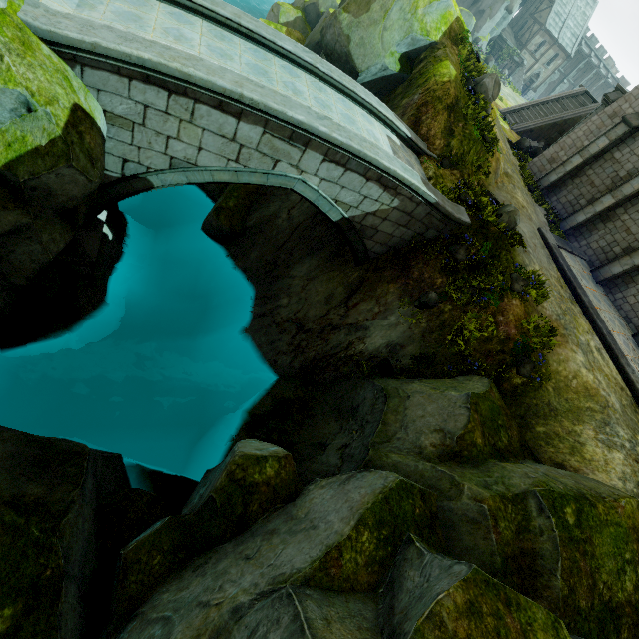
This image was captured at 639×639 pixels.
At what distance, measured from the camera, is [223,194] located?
14.7 metres

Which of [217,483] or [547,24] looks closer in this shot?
[217,483]

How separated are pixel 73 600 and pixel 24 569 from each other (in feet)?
3.52

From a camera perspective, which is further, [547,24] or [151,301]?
[547,24]

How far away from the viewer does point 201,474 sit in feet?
35.6

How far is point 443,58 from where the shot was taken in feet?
39.9

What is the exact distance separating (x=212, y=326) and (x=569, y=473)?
13318 mm

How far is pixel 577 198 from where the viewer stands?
1686 centimetres

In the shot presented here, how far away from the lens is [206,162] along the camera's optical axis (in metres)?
7.74

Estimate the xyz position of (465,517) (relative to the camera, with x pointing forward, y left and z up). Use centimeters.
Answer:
(595, -272, -369)

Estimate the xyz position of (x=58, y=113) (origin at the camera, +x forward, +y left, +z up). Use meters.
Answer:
(5.34, 4.36, 3.45)

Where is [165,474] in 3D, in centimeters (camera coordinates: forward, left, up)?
(969, 468, -471)

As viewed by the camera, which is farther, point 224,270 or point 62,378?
point 224,270

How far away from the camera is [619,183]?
15.5 meters

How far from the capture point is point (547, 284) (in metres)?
11.9

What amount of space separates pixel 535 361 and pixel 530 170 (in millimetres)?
14888

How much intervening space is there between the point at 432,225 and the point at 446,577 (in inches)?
374

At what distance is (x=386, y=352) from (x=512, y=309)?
14.2 feet

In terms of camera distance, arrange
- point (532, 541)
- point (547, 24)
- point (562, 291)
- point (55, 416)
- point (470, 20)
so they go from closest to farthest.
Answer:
1. point (532, 541)
2. point (55, 416)
3. point (562, 291)
4. point (470, 20)
5. point (547, 24)

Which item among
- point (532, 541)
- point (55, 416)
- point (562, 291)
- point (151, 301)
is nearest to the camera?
point (532, 541)

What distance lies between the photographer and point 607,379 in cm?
1062

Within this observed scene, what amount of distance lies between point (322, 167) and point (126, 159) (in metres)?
4.66

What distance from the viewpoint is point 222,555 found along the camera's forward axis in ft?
20.0
